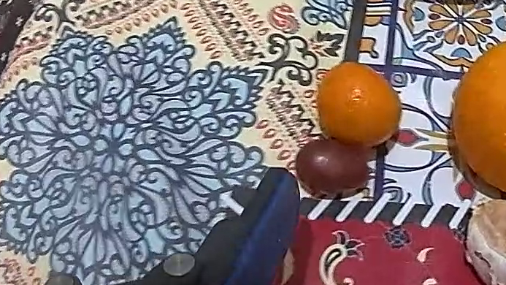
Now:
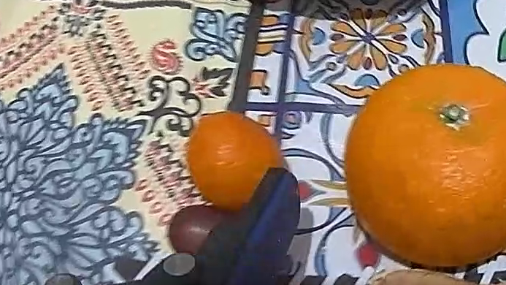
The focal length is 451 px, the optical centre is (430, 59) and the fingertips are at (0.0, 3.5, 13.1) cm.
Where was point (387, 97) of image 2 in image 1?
[491, 59]
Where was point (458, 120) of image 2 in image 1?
out of view
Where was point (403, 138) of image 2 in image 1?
out of view
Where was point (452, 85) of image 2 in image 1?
out of view
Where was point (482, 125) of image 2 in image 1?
out of view
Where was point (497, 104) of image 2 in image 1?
out of view
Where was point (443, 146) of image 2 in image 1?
out of view
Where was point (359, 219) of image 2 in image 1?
[462, 159]
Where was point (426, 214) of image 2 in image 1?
out of view
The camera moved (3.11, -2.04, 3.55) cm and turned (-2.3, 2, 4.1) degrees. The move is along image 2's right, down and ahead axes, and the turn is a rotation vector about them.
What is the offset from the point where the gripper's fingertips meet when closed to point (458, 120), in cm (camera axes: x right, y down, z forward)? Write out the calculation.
Same point in image 1: out of view, so can't triangulate
Depth ≈ 12.2 cm
Right of the camera = (x - centre x) · depth / focal length = (458 - 430) · 12.2 / 451 = 0.8 cm
Down from the camera = (y - centre y) · depth / focal length = (120 - 59) · 12.2 / 451 = 1.7 cm
From the fingertips = (right, down, depth) - fingertips = (0.8, 1.7, 12.2) - (0.0, 3.5, 13.1) = (0.8, -1.8, -0.9) cm
Between the fingers? no
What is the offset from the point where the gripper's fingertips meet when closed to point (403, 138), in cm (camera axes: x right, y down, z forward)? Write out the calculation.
Same point in image 1: out of view, so can't triangulate
Depth ≈ 11.9 cm
Right of the camera = (x - centre x) · depth / focal length = (403 - 430) · 11.9 / 451 = -0.7 cm
Down from the camera = (y - centre y) · depth / focal length = (138 - 59) · 11.9 / 451 = 2.1 cm
From the fingertips = (right, down, depth) - fingertips = (-0.7, 2.1, 11.9) - (0.0, 3.5, 13.1) = (-0.7, -1.4, -1.2) cm
Between the fingers? maybe
